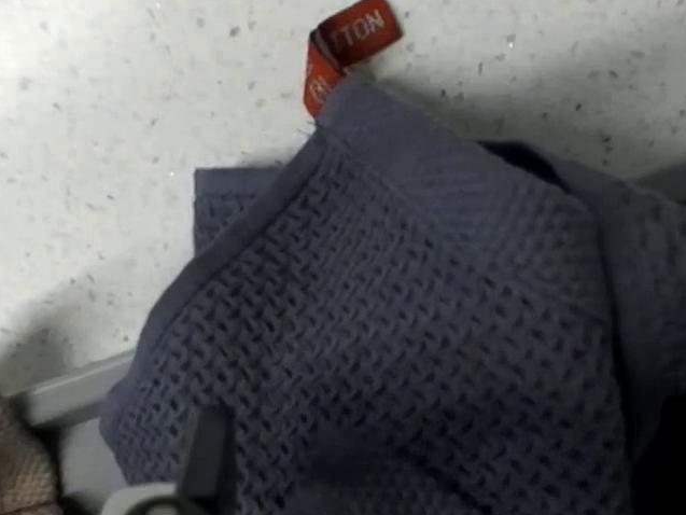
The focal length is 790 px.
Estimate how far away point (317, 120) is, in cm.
19.6
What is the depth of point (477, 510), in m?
0.16
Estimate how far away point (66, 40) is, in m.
0.22
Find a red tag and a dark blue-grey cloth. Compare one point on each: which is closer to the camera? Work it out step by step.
Red tag: at (361, 31), depth ≈ 20.7 cm
Dark blue-grey cloth: at (411, 319), depth ≈ 16.2 cm
Compare the depths: 16.2 < 20.7
Closer to the camera: dark blue-grey cloth
